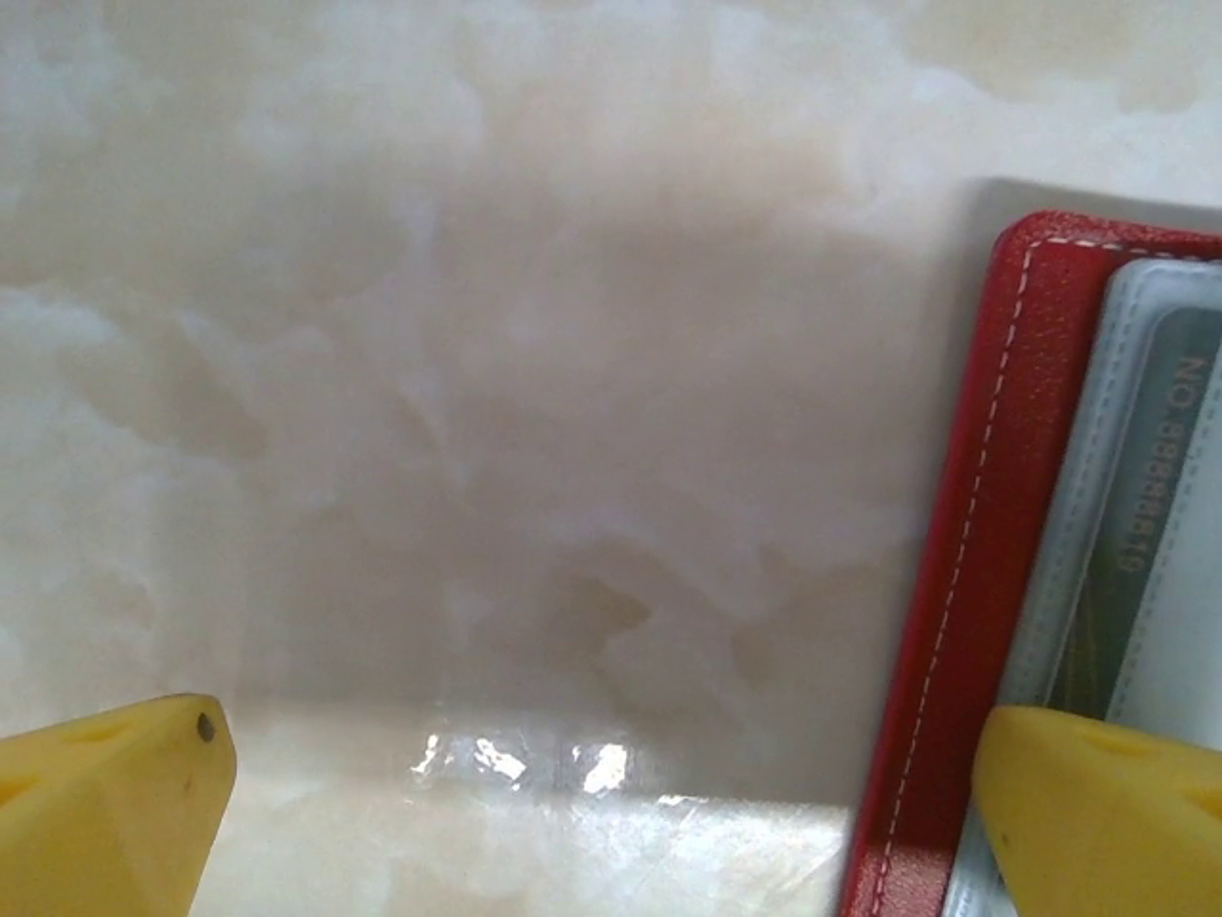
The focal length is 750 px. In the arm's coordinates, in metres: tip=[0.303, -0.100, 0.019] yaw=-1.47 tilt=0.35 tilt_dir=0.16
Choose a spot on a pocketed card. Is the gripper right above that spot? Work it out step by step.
Pocketed card: at (1117, 639)
Where the gripper would land: (606, 708)
Gap right in the image ≈ 0.061 m
Gap up in the image ≈ 0.015 m
Image right, in the arm's axes = (cos(yaw), sin(yaw)) = (cos(-1.47), sin(-1.47)) = (0.101, -0.995)
Image up, in the arm's axes = (-sin(yaw), cos(yaw)) = (0.995, 0.101)
Move = gap right · image right + gap up · image up = 0.061 · (0.101, -0.995) + 0.015 · (0.995, 0.101) = (0.021, -0.059) m
Goal = tip + move = (0.303, -0.100) + (0.021, -0.059) = (0.324, -0.159) m
Length of the move = √(0.021² + (-0.059)²) = 0.063 m
Lined up (within 0.02 m)? 0.063 ≥ 0.02, so no
